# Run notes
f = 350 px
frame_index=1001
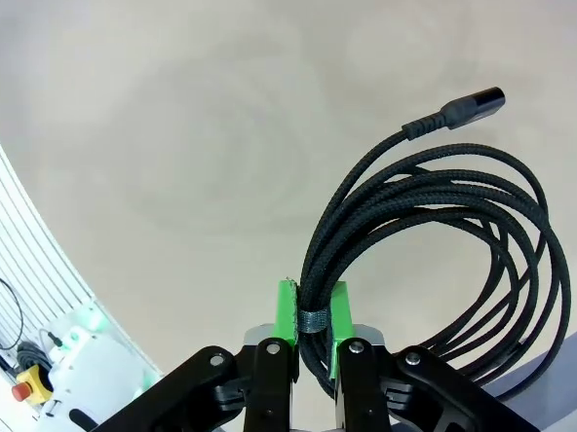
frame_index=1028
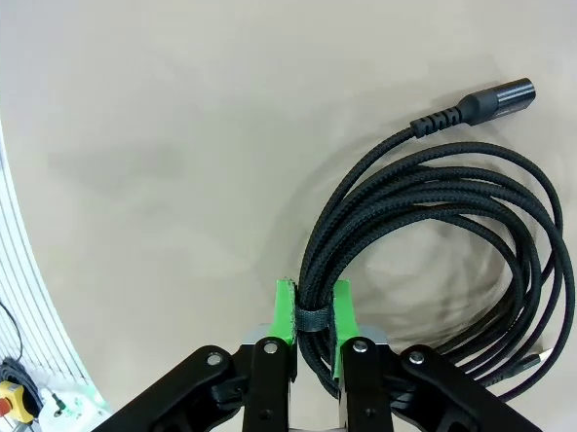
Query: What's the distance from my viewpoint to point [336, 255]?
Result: 0.132 m.
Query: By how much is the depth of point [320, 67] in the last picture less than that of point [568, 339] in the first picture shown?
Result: 0.214 m.
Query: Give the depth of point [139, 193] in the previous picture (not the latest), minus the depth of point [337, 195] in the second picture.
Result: 0.158 m.
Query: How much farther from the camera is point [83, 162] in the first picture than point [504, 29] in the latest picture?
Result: 0.162 m.
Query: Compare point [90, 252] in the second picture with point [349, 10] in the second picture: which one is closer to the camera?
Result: Point [349, 10] in the second picture.
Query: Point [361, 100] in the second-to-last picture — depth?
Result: 0.253 m.
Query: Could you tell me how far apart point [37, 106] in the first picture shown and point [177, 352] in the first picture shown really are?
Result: 0.294 m.
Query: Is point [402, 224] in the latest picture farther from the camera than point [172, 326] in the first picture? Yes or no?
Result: No.
